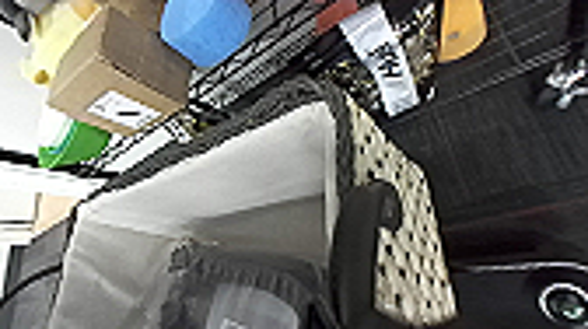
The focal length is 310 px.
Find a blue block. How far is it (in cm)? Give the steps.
Location: (204, 26)
Edges: (162, 33), (246, 33)
Apparent size = 246 - 162 = 84 px
Physical size ≈ 11.2 cm
Depth = focal length * physical size / apparent size = 310 * 11.2 / 84 = 41.3 cm
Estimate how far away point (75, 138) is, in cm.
55.6
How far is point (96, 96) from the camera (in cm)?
43.8
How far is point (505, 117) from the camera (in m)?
0.634
